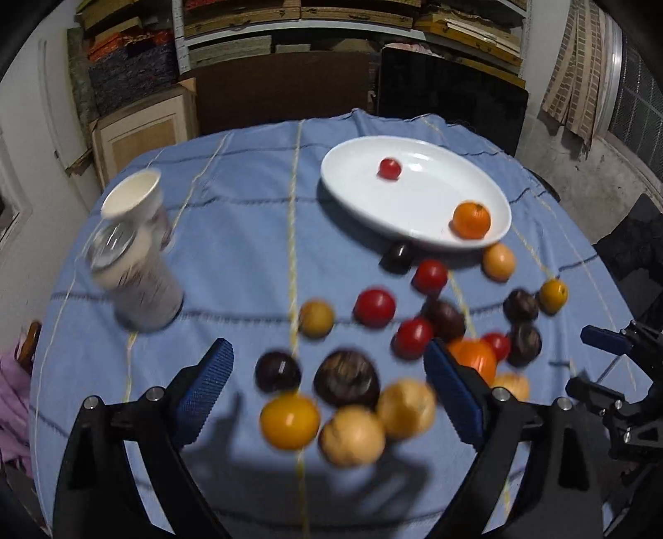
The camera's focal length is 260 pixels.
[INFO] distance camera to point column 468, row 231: 25cm
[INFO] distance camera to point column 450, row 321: 17cm
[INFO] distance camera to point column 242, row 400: 16cm
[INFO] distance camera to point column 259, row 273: 24cm
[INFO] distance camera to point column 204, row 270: 24cm
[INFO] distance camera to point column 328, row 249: 26cm
